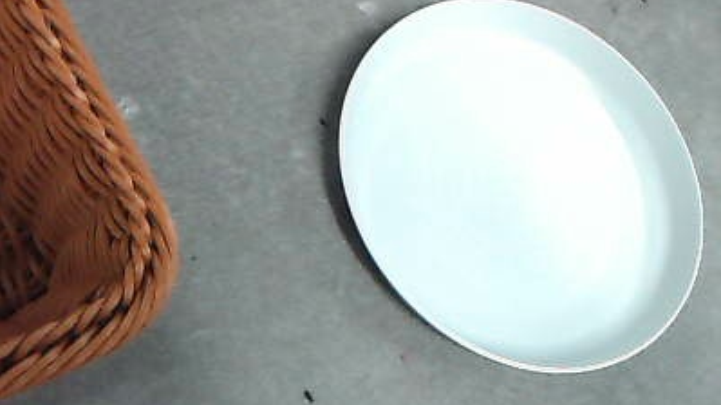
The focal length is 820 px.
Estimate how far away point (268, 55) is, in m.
0.368
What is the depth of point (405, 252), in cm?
35.7
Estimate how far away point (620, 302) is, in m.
0.390
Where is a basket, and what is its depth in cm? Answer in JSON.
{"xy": [17, 232], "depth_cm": 29.7}
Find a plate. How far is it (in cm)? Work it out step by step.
Location: (523, 188)
Endpoints: (377, 42), (664, 329)
Size in the image = √((664 − 377)² + (329 − 42)²) = 406 px
Real size ≈ 18.7 cm
Depth = focal length × real size ÷ size in the image = 820 × 18.7 ÷ 406 = 37.8 cm
